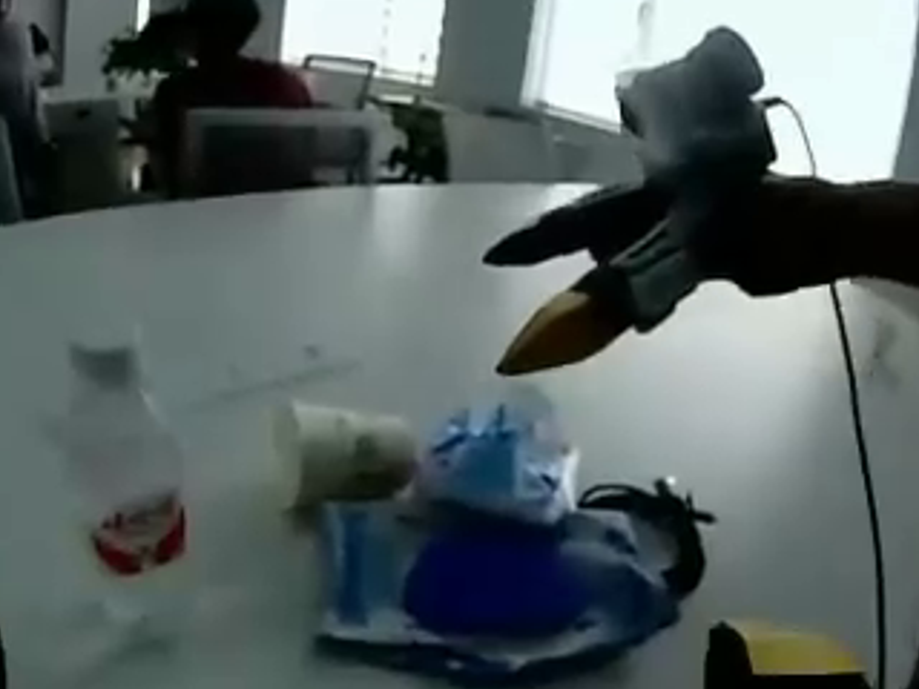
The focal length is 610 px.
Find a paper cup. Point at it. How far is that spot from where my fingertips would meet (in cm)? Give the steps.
Where the fingertips would meet: at (379, 579), depth ≈ 12.4 cm
Paper cup: at (340, 452), depth ≈ 39.7 cm
Forward = object depth − fingertip depth = 39.7 − 12.4 = 27.3 cm
Right of the fingertips ≈ -3.1 cm
Down from the fingertips ≈ 2.1 cm
Total distance = √(forward² + right² + down²) = √(27.3² + (-3.1)² + 2.1²) = 27.6 cm
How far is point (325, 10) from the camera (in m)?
3.935
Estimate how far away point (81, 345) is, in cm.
23.1
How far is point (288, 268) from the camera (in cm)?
78.5
